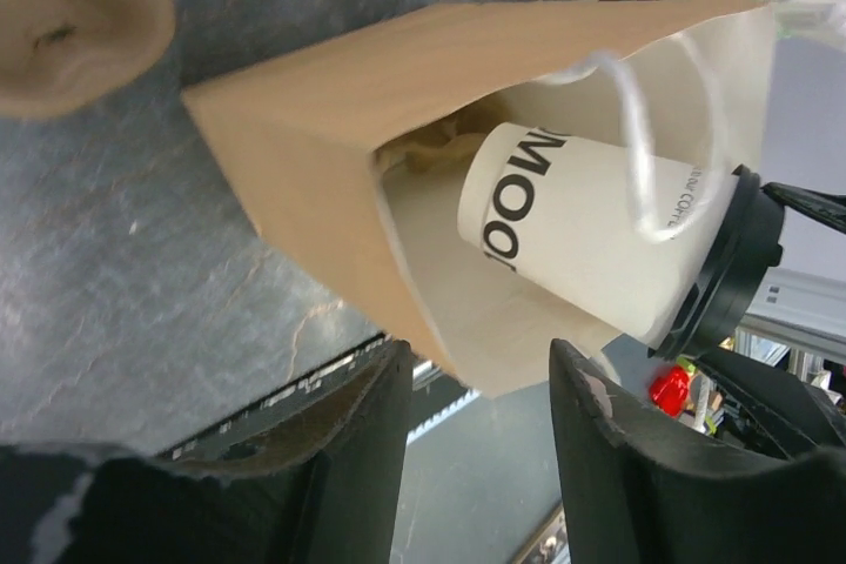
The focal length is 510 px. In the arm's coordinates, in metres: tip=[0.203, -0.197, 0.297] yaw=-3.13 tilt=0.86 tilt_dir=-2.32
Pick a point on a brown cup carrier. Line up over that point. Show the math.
Brown cup carrier: at (67, 49)
Spot straight below the gripper: (228, 217)
Offset right in the image ≈ -0.074 m
Offset up in the image ≈ 0.099 m
Image right, in the arm's axes = (cos(yaw), sin(yaw)) = (cos(-3.13), sin(-3.13)) = (-1.000, -0.012)
Image up, in the arm's axes = (-sin(yaw), cos(yaw)) = (0.012, -1.000)
Move = offset right * image right + offset up * image up = -0.074 * (-1.000, -0.012) + 0.099 * (0.012, -1.000) = (0.075, -0.098) m
New position = tip + move = (0.203, -0.197) + (0.075, -0.098) = (0.278, -0.295) m
Distance to move = sqrt(0.075^2 + (-0.098)^2) = 0.123 m
Lined up before moving (within 0.02 m)? 0.123 >= 0.02, so no
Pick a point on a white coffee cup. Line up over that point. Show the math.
White coffee cup: at (541, 214)
Spot straight below the gripper: (228, 217)
Offset right in the image ≈ 0.064 m
Offset up in the image ≈ 0.027 m
Image right, in the arm's axes = (cos(yaw), sin(yaw)) = (cos(-3.13), sin(-3.13)) = (-1.000, -0.012)
Image up, in the arm's axes = (-sin(yaw), cos(yaw)) = (0.012, -1.000)
Move = offset right * image right + offset up * image up = 0.064 * (-1.000, -0.012) + 0.027 * (0.012, -1.000) = (-0.064, -0.028) m
New position = tip + move = (0.203, -0.197) + (-0.064, -0.028) = (0.139, -0.225) m
Distance to move = sqrt((-0.064)^2 + (-0.028)^2) = 0.070 m
Lined up before moving (within 0.02 m)? 0.070 >= 0.02, so no
